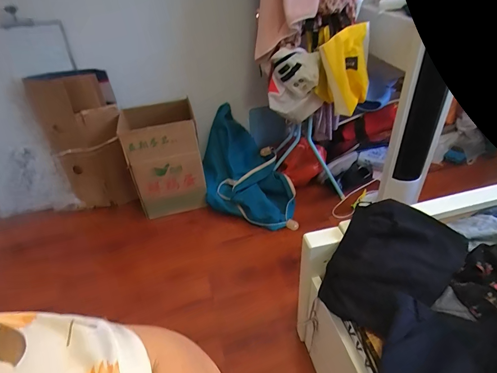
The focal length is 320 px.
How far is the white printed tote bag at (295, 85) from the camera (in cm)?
138.0
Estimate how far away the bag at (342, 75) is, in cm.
136.9
